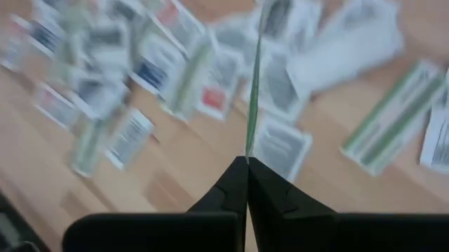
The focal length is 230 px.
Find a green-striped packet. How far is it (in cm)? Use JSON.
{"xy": [391, 124], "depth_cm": 17.3}
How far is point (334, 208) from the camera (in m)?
0.188
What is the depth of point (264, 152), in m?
0.201
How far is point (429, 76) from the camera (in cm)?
16.7
